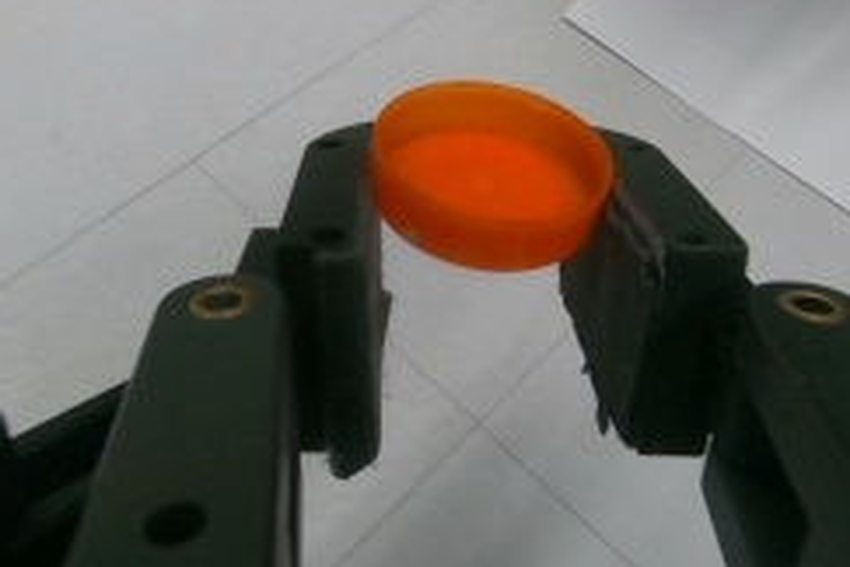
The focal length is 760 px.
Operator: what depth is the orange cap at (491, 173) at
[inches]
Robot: 4.1 in.
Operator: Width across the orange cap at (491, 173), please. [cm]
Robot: 3.2 cm.
